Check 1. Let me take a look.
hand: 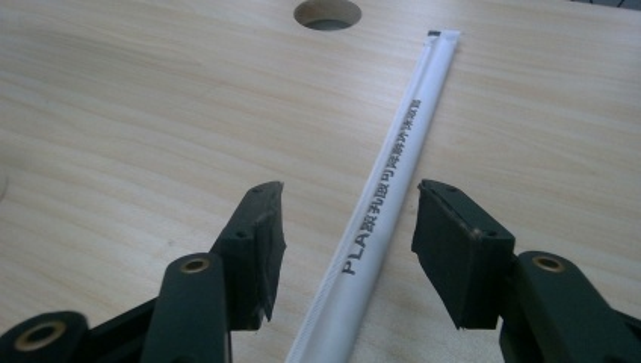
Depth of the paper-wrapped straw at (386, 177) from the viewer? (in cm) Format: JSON {"result_cm": 14.2}
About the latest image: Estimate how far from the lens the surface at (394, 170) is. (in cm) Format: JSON {"result_cm": 14.6}
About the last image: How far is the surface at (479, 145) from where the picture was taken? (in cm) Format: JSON {"result_cm": 16.5}
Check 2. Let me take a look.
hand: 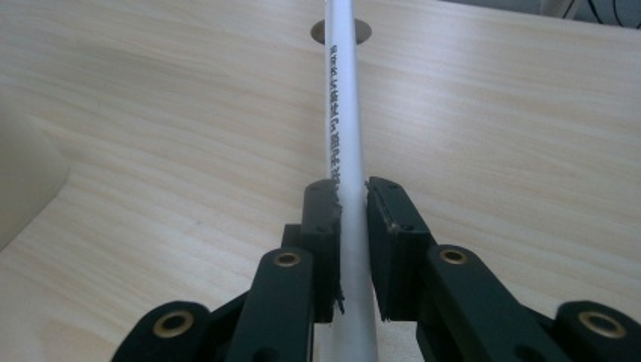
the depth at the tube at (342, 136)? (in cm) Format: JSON {"result_cm": 12.6}
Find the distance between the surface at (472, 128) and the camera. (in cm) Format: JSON {"result_cm": 19.5}
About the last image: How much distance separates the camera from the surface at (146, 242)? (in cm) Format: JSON {"result_cm": 15.5}
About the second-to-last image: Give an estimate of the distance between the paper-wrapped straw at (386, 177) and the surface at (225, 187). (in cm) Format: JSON {"result_cm": 7.2}
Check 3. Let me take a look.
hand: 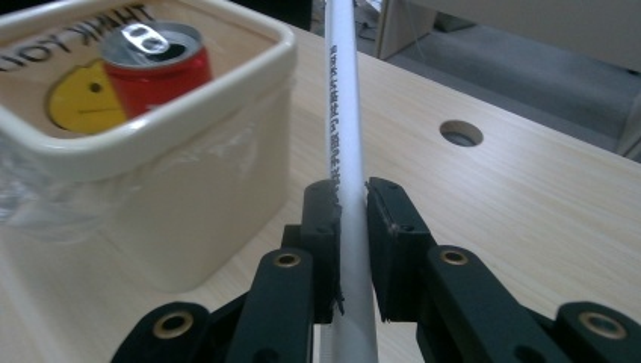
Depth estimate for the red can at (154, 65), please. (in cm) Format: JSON {"result_cm": 16.5}
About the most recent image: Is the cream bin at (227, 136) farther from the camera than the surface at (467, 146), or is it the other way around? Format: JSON {"result": "surface at (467, 146)"}
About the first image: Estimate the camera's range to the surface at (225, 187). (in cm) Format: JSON {"result_cm": 15.0}
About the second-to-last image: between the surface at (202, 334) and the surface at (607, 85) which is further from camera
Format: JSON {"result": "surface at (607, 85)"}
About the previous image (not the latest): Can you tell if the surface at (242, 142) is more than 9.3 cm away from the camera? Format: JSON {"result": true}
